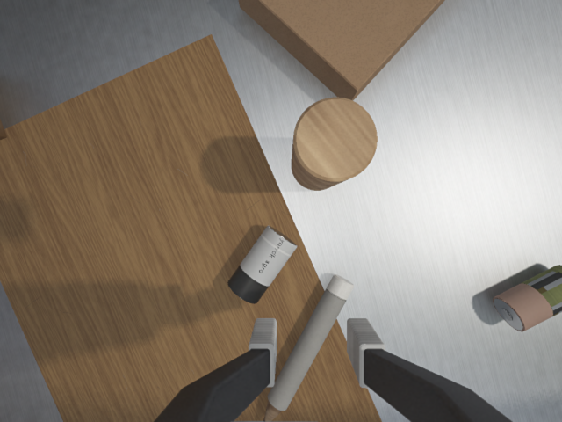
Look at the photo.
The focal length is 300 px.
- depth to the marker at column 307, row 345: 209 mm
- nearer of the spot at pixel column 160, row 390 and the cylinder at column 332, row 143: the cylinder at column 332, row 143
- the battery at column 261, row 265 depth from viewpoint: 199 mm
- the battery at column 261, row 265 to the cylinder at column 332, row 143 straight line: 98 mm
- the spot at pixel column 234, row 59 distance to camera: 224 mm
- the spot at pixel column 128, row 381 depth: 229 mm
